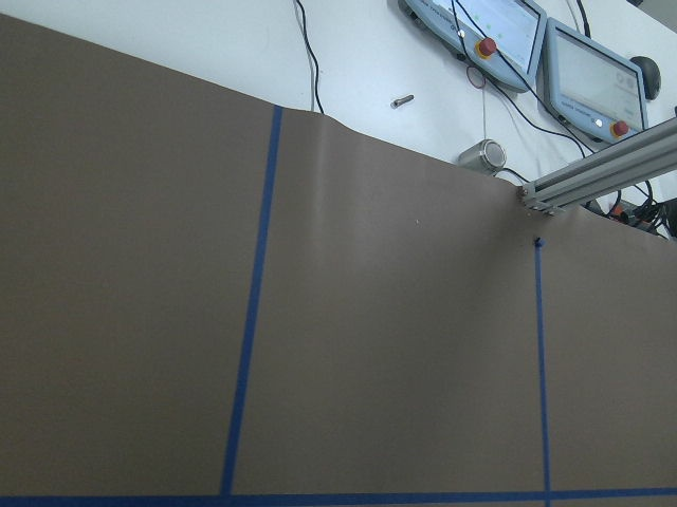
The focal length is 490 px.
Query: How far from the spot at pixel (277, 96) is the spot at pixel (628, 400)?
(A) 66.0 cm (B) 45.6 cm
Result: (A)
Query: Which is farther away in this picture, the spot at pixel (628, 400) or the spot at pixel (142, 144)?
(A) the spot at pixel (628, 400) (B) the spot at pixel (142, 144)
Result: (A)
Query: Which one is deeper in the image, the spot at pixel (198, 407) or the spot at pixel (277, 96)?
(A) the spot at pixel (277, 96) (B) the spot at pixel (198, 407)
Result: (A)
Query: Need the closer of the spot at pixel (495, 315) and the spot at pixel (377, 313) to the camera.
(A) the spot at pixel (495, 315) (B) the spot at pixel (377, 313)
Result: (B)
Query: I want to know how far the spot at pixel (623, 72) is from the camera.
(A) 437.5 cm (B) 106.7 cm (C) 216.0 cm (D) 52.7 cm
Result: (B)
